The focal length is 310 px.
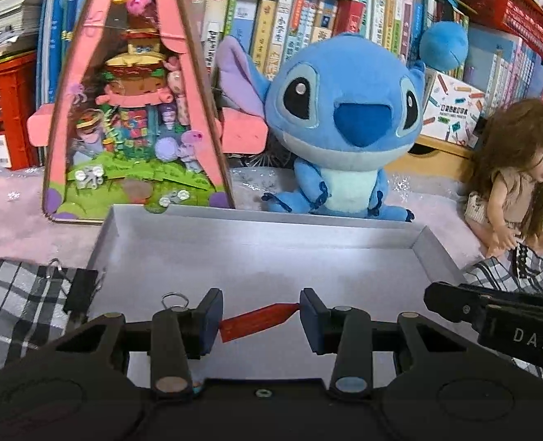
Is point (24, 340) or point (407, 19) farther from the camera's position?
point (407, 19)

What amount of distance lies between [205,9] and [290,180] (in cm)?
21.9

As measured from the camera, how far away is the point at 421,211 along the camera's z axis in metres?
0.372

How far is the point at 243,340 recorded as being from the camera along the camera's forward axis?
0.613 ft

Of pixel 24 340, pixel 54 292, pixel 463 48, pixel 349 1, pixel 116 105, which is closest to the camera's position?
pixel 24 340

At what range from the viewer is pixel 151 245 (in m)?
0.231

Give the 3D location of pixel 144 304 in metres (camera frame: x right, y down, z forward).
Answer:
(-0.084, 0.056, 0.187)

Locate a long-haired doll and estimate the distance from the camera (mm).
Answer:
(520, 176), 343 mm

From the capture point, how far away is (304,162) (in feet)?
0.952

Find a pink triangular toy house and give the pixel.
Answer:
(134,107)

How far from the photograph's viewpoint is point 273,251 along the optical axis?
25.4 cm

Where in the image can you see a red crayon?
[257,322]

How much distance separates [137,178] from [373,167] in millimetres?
208

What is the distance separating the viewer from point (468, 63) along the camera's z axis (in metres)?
0.379

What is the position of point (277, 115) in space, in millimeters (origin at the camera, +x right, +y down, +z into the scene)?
(5, -90, 251)

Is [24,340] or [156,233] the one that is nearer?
[24,340]

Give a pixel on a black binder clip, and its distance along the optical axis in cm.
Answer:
(80,292), 15.1 cm

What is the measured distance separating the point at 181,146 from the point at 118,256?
0.324ft

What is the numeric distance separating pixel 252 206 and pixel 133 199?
11.9cm

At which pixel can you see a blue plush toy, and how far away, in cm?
(343, 127), 22.7 cm

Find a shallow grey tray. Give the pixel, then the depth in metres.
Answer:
[265,230], 0.254 metres

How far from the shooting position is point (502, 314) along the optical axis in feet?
0.357

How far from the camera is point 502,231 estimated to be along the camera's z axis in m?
0.328
